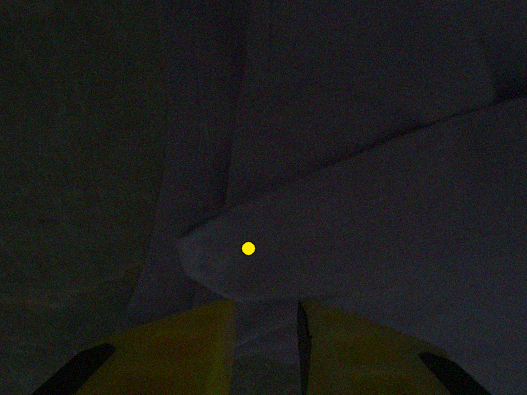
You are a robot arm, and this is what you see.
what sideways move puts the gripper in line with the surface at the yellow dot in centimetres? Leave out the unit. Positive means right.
-0.7

